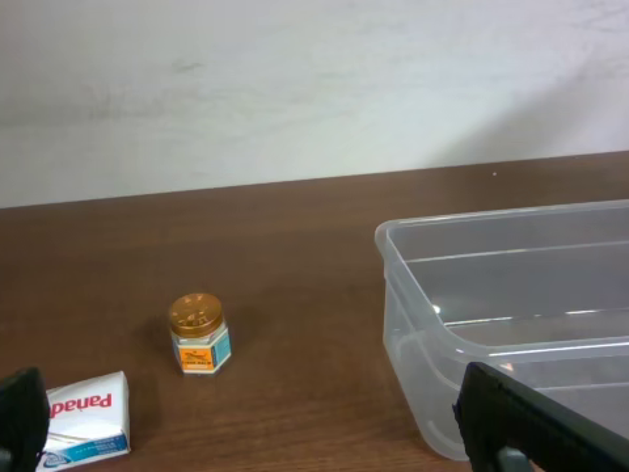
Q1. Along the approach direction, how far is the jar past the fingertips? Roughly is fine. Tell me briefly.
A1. Something like 17cm.

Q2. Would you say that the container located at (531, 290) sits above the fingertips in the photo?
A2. Yes.

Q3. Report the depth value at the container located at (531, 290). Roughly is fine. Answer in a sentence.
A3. The depth is 33cm.

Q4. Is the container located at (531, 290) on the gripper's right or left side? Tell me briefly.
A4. My answer: right.

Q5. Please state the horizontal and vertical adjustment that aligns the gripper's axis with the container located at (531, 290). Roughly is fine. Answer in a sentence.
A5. It's 21cm right and 11cm down.

